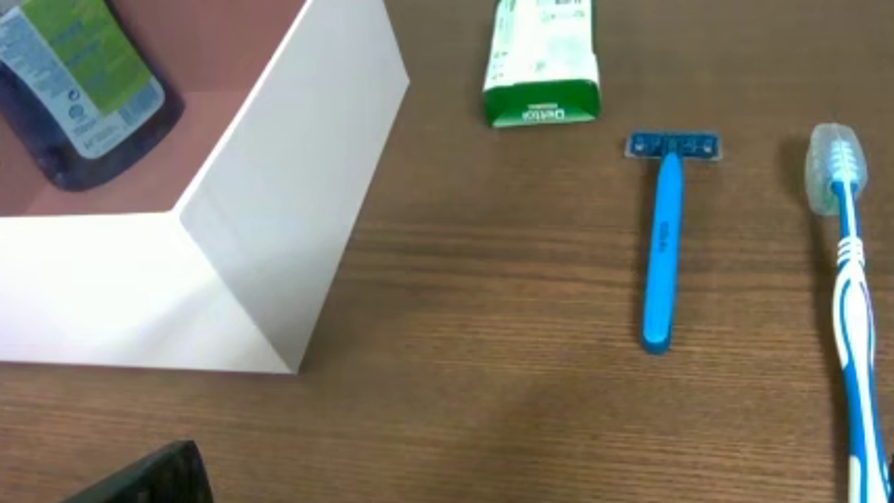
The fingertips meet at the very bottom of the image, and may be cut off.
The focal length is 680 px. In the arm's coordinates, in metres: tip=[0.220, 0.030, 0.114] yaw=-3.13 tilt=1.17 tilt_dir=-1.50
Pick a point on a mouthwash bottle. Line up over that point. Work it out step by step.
Mouthwash bottle: pixel (49, 57)
Going straight down, the gripper lands: below the picture
Offset right in the picture ≈ -0.235 m
Offset up in the picture ≈ 0.230 m
Picture right, in the arm's axes = (cos(yaw), sin(yaw)) = (cos(-3.13), sin(-3.13)) = (-1.000, -0.012)
Picture up, in the arm's axes = (-sin(yaw), cos(yaw)) = (0.012, -1.000)
Move = offset right × picture right + offset up × picture up = -0.235 × (-1.000, -0.012) + 0.230 × (0.012, -1.000) = (0.238, -0.227) m
Target = tip + move = (0.220, 0.030) + (0.238, -0.227) = (0.458, -0.197) m
Distance to move = √(0.238² + (-0.227)²) = 0.329 m
Already lined up (within 0.02 m)? 0.329 ≥ 0.02, so no
